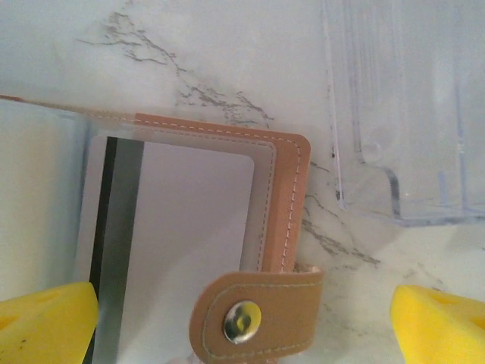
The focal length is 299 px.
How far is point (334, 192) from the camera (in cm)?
10.1
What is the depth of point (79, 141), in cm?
9.3
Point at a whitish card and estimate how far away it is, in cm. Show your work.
Pixel: (189, 220)
Opposite edges: (83, 247), (239, 267)
Apparent span = sqrt((239 - 83)^2 + (267 - 247)^2) = 157 px
Actual span: about 4.8 cm
Distance from the camera = focal length * actual span / apparent span = 299 * 4.8 / 157 = 9.1 cm
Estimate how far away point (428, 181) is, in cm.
9.8
